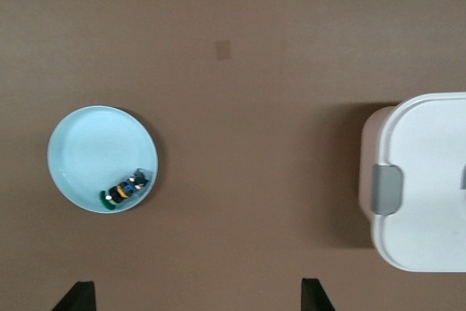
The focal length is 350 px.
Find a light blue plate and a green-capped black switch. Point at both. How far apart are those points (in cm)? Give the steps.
Light blue plate: pixel (92, 151), depth: about 59.6 cm
Green-capped black switch: pixel (123, 191), depth: about 57.2 cm
Gap in the image plane: about 8.8 cm
Depth gap = 59.6 - 57.2 = 2.4 cm
Distance = sqrt(gap in the image plane^2 + depth gap^2) = sqrt(8.8^2 + 2.4^2) = 9.1 cm
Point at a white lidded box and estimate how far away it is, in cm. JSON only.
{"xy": [435, 214], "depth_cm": 44.3}
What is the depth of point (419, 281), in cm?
63.1
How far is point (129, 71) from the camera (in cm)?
57.3
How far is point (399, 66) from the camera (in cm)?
55.9
